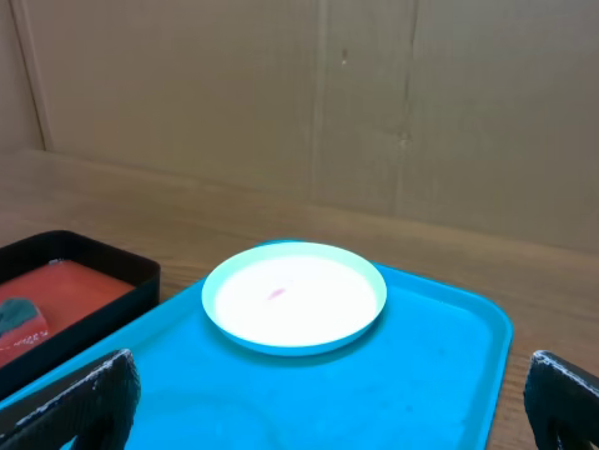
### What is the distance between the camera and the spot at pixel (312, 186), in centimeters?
Around 68.2 cm.

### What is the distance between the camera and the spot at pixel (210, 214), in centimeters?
Around 64.1 cm.

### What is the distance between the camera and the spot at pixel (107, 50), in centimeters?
Around 78.0 cm.

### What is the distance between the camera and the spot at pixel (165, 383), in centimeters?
Around 33.2 cm.

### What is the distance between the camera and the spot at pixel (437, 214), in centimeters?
Around 59.9 cm.

